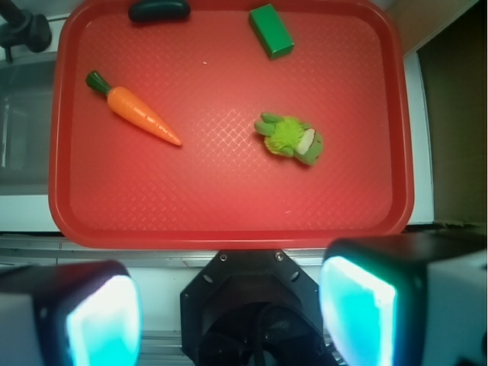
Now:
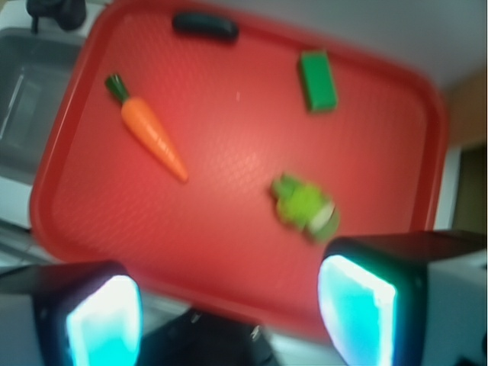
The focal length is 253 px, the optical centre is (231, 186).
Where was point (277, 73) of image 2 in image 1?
[233, 33]
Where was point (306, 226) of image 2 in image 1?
[295, 154]
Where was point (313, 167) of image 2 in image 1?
[287, 104]
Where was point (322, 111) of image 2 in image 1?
[282, 55]
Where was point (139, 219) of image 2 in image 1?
[149, 192]
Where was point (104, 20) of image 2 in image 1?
[70, 31]
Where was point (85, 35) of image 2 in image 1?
[56, 49]
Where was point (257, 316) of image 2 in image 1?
[276, 244]
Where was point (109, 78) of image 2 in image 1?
[89, 76]
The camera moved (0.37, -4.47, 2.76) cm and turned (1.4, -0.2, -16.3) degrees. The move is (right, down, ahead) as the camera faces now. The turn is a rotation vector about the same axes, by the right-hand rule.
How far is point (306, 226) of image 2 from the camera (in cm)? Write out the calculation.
Same point in image 1: (295, 154)
Lens distortion: small
With the camera's turn undone = (295, 154) rotated by (-1.4, 0.2, 16.3) degrees = (301, 179)
Shift in y = 179 - 226 = -47 px
Pixels from centre = 179 - 186 = -7 px
Depth = (focal length * move down - pixels from centre * move ahead) / shift = (253 * (-4.47) - (-7) * 2.76) / (-47) = (-1130.91 - (-19.32)) / (-47) = -1111.59 / (-47) = 23.7 cm
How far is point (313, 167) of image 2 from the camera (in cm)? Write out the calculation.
Same point in image 1: (287, 104)
Lens distortion: small
With the camera's turn undone = (287, 104) rotated by (-1.4, 0.2, 16.3) degrees = (307, 130)
Shift in y = 130 - 167 = -37 px
Pixels from centre = 130 - 186 = -56 px
Depth = (focal length * move down - pixels from centre * move ahead) / shift = (253 * (-4.47) - (-56) * 2.76) / (-37) = (-1130.91 - (-154.56)) / (-37) = -976.35 / (-37) = 26.4 cm
